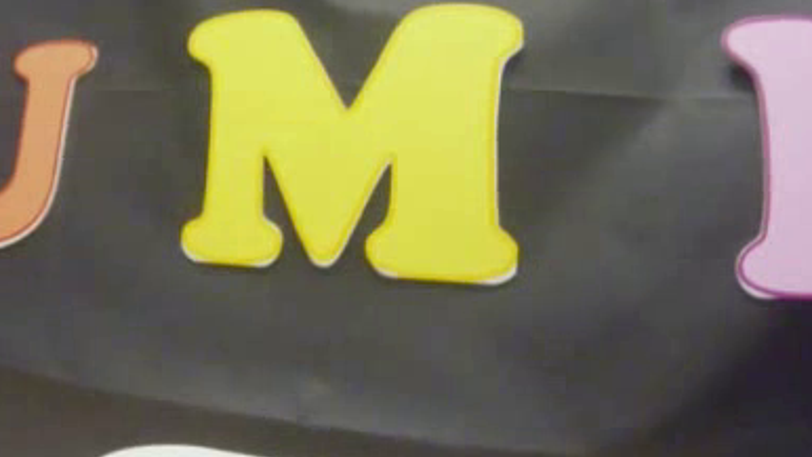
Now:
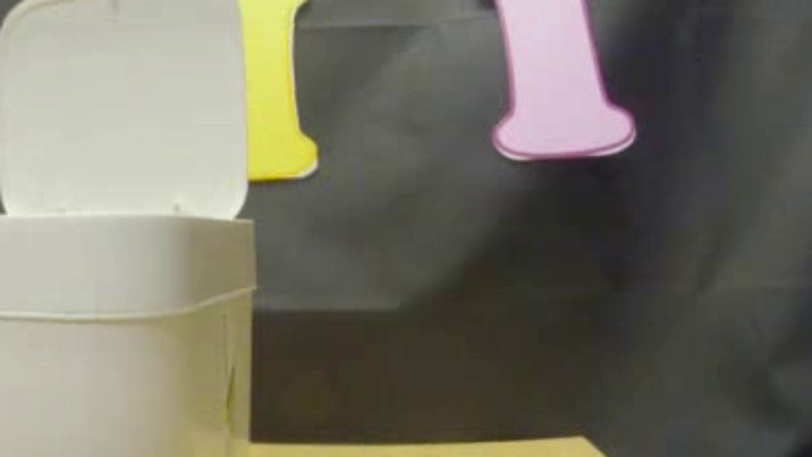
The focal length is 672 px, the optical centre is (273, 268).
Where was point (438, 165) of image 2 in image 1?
[661, 288]
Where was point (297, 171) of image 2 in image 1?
[492, 276]
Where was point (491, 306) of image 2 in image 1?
[688, 453]
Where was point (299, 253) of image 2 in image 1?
[484, 377]
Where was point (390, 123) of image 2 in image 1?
[607, 225]
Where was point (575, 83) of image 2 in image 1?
out of view
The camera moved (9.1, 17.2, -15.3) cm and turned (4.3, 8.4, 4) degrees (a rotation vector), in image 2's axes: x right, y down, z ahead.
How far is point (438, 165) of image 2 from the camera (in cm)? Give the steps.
Same point in image 1: (661, 288)
Lens distortion: too large to triangulate
Estimated depth ≈ 73.9 cm
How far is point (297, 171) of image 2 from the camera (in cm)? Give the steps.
Same point in image 1: (492, 276)
Lens distortion: too large to triangulate
Estimated depth ≈ 78.5 cm
